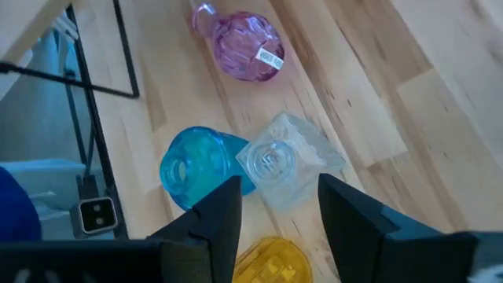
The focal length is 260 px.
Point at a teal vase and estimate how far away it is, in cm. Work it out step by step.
Location: (195, 167)
Edges: (160, 176), (236, 156)
Size in the image = √((236 − 160)² + (176 − 156)²) = 79 px
True size ≈ 6.3 cm
Depth = focal length × true size ÷ size in the image = 260 × 6.3 ÷ 79 = 20.7 cm
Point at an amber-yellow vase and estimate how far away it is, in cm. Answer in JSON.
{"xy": [271, 263], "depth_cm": 20.3}
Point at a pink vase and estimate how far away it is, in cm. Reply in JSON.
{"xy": [244, 42], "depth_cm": 21.9}
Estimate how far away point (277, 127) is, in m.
0.181
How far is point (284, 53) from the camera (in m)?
0.257
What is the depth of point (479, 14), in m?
0.185
